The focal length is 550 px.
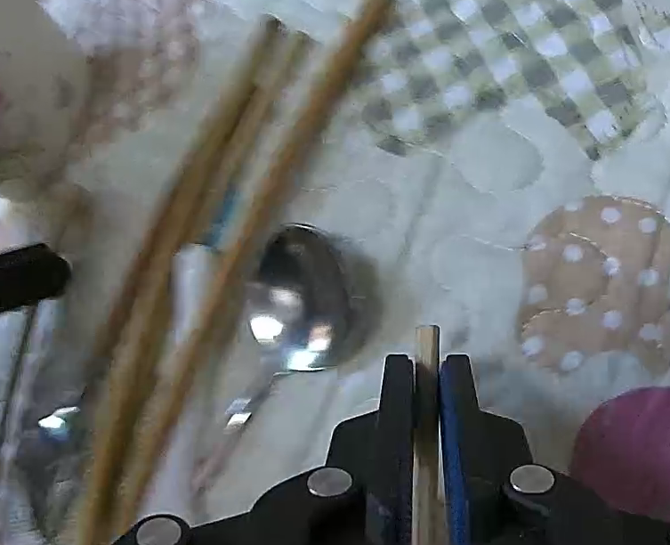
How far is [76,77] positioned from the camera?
0.247m

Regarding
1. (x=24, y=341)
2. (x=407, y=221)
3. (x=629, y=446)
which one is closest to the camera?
(x=629, y=446)

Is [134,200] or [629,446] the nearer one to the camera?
[629,446]

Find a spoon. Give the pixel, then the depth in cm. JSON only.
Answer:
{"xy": [307, 292], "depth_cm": 14.7}

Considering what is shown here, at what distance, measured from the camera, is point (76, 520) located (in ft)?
0.610

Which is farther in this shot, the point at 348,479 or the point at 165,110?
the point at 165,110

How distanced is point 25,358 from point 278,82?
0.166 meters

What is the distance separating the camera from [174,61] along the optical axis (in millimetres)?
229

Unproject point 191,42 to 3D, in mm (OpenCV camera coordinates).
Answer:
(-68, -102, 227)

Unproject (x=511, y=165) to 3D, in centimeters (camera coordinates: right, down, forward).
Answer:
(5.0, -3.1, 14.9)

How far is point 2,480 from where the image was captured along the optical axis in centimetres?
21.2

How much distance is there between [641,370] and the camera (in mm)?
120

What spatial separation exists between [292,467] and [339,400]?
2.5 centimetres

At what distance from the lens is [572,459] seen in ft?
0.401

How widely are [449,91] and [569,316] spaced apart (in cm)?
8.0

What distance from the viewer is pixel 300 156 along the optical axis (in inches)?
7.06

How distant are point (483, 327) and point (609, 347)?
0.112ft

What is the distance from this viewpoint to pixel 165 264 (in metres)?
0.181
